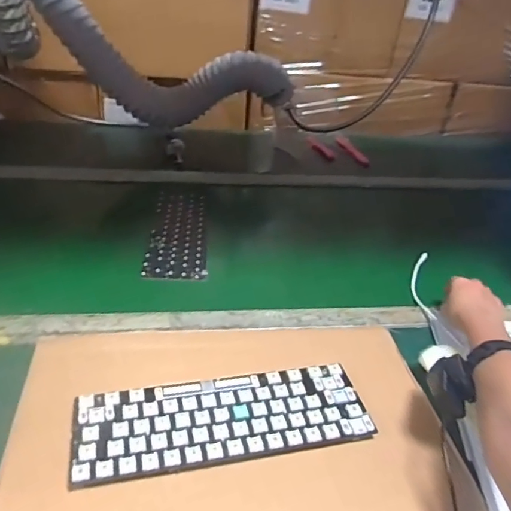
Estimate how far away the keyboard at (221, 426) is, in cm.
47.0
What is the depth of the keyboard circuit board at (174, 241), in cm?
79.9
